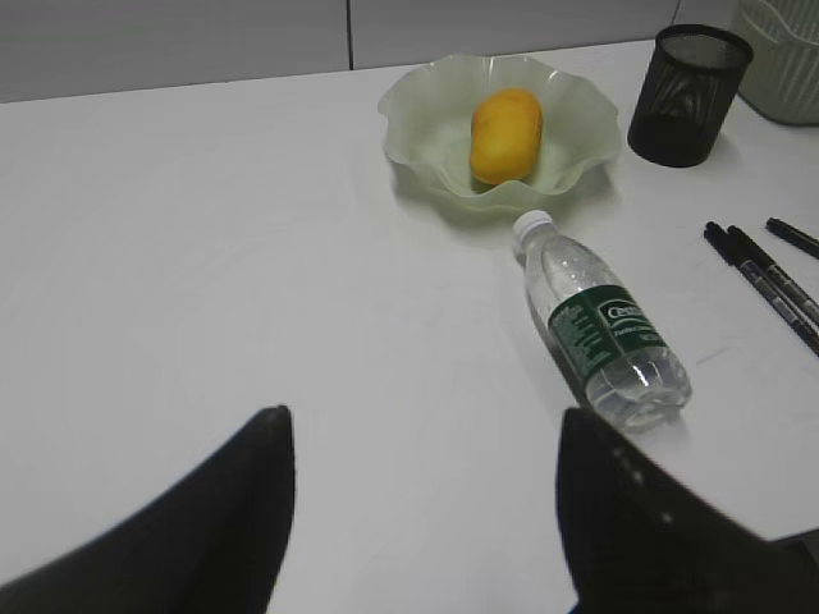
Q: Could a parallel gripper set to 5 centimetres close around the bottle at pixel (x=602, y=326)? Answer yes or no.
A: no
